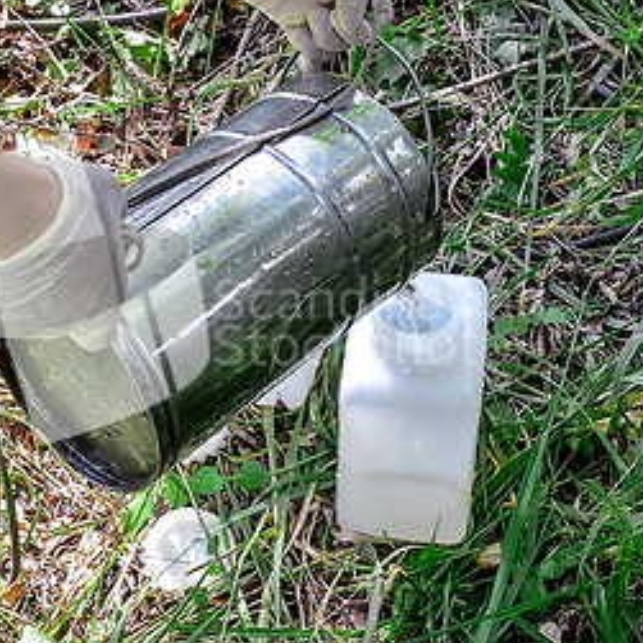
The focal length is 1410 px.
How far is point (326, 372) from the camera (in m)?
1.246
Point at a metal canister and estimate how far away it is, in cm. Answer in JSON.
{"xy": [239, 277], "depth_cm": 98.6}
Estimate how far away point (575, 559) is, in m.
1.107
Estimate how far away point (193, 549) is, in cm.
121.3
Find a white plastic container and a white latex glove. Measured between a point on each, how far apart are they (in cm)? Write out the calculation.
White plastic container: pixel (413, 411), depth ≈ 111.7 cm
White latex glove: pixel (60, 267), depth ≈ 88.7 cm
Gap in the image plane ≈ 27.8 cm
Depth gap = 111.7 - 88.7 = 23.0 cm
Straight-line distance = sqrt(gap in the image plane^2 + depth gap^2) = sqrt(27.8^2 + 23.0^2) = 36.1 cm
